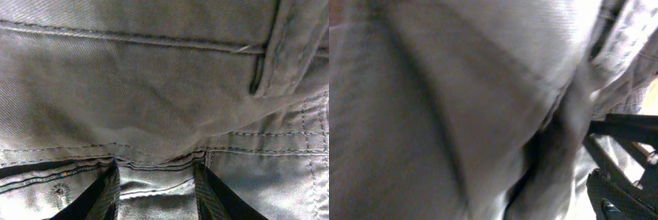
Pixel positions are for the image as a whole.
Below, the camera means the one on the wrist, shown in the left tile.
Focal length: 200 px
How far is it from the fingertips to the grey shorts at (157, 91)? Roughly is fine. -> Approximately 4 centimetres.
